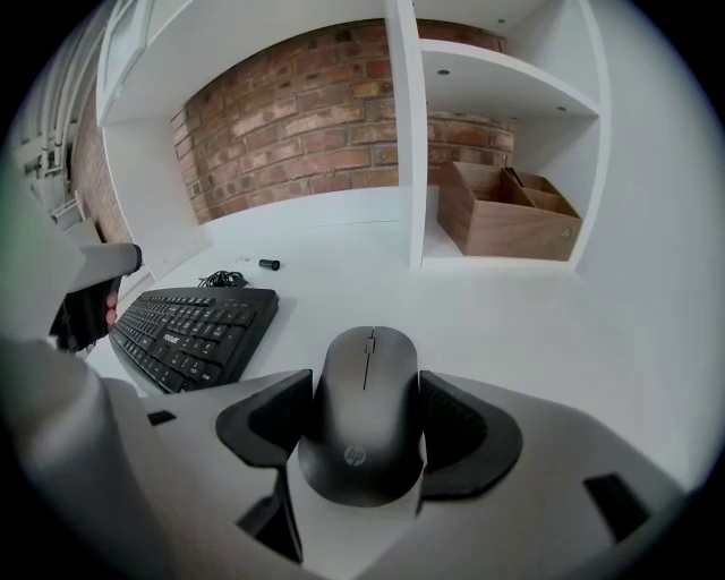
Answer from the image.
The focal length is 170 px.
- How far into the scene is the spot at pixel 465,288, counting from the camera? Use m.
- Approximately 0.173 meters.
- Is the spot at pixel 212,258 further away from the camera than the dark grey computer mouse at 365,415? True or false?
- True.
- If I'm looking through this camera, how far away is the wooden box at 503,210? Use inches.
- Approximately 6.2 inches.
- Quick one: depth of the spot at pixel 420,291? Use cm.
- Approximately 17.8 centimeters.
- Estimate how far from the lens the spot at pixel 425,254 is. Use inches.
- Approximately 8.6 inches.
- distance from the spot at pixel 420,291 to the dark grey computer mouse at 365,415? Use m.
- Approximately 0.137 meters.
